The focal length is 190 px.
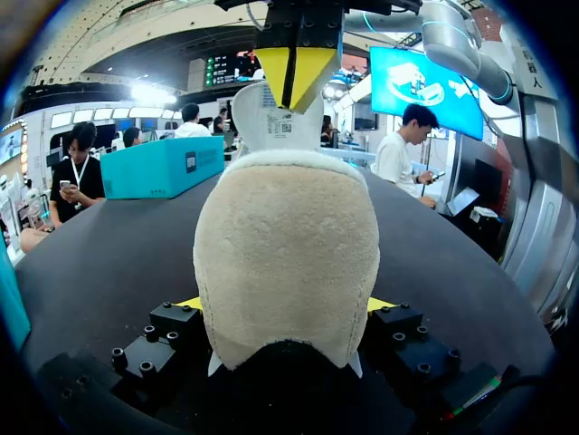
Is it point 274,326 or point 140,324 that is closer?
point 274,326

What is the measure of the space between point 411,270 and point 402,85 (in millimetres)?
1595

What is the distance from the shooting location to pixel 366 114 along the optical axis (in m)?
4.526

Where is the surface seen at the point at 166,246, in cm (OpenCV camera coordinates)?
(-16.0, 3.2, 21.5)

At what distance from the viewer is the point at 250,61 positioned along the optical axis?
402.0cm

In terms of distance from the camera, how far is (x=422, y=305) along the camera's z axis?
136 mm

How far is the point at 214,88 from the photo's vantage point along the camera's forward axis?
14.811 ft

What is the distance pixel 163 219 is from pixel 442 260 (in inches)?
17.63

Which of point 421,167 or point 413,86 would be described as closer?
point 413,86

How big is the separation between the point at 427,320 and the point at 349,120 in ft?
20.070

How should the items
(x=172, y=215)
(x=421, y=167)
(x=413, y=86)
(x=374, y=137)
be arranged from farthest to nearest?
(x=374, y=137)
(x=421, y=167)
(x=413, y=86)
(x=172, y=215)

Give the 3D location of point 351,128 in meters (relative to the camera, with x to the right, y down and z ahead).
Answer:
(1.924, -2.820, 5.057)

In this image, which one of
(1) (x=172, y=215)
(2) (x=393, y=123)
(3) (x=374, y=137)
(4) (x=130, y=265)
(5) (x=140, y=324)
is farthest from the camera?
(3) (x=374, y=137)

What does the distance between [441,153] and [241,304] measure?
3207mm

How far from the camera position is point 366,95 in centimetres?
431.3

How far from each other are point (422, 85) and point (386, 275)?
165.9cm

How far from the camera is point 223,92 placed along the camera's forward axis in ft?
15.435

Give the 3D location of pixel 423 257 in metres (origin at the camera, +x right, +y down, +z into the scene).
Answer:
(0.184, 0.048, 0.208)

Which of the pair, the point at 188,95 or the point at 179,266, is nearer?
the point at 179,266

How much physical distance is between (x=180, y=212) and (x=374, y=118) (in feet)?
18.301

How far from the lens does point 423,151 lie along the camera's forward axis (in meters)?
2.601

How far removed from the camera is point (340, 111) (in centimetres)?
516.1

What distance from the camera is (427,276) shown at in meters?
0.173
